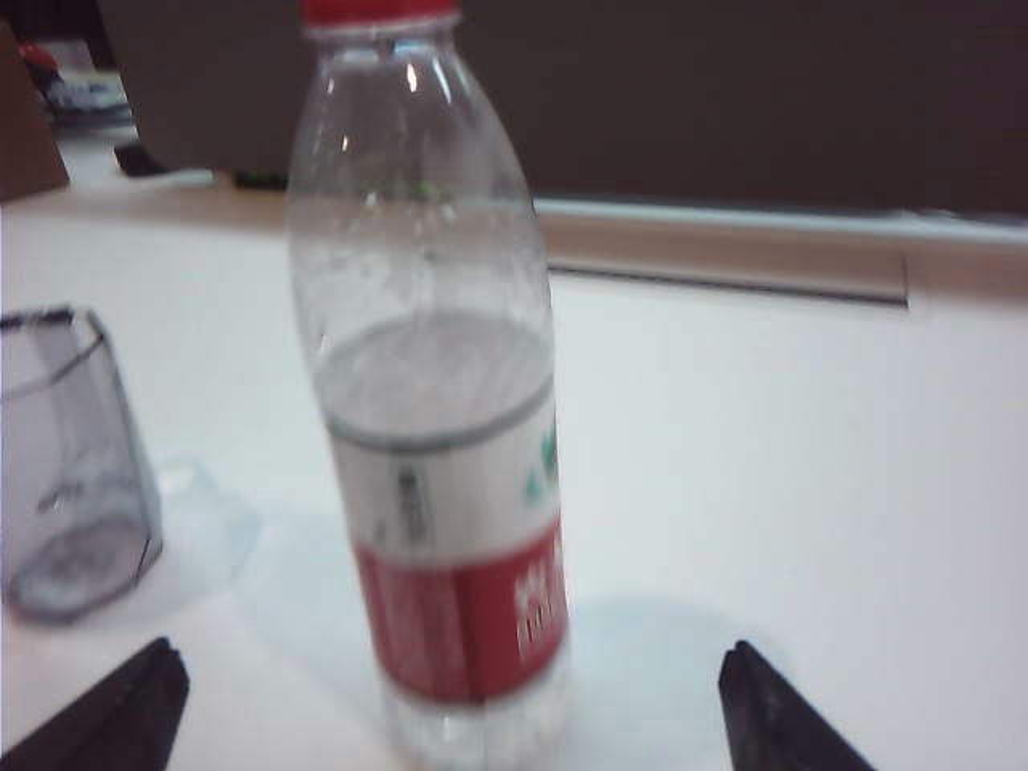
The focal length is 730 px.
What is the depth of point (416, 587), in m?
0.193
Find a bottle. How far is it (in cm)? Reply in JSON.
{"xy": [420, 252], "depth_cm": 15.7}
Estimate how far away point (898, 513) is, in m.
0.324
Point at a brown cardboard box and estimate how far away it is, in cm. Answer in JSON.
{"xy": [29, 159], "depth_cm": 87.2}
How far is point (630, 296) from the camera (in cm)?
53.3
